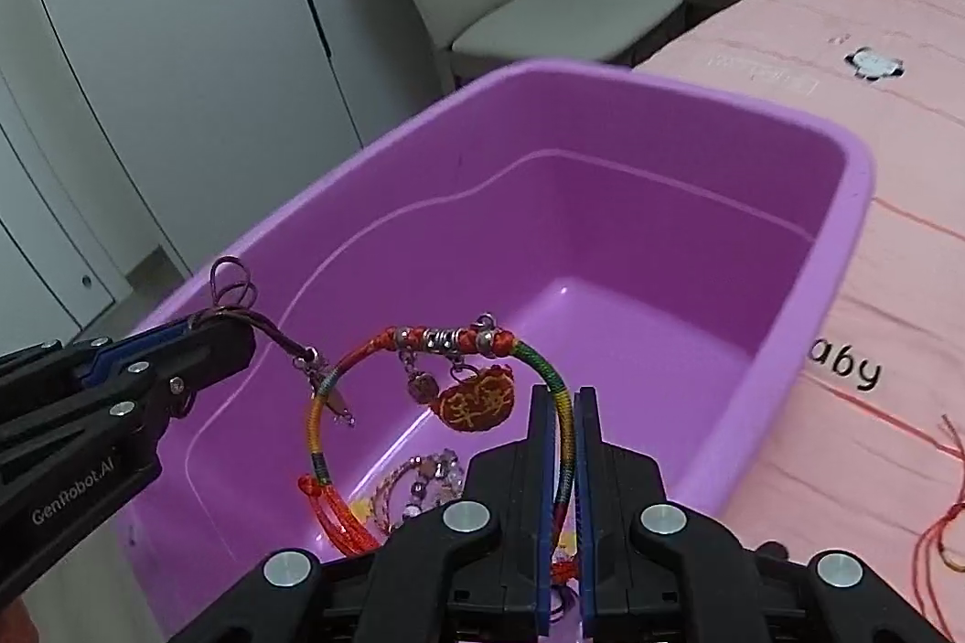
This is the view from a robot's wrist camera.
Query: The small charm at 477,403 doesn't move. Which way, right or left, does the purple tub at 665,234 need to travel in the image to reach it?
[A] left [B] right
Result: A
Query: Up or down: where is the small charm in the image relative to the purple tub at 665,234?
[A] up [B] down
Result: B
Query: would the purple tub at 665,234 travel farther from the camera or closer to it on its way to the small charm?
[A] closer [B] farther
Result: A
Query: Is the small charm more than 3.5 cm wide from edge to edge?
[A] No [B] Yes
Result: A
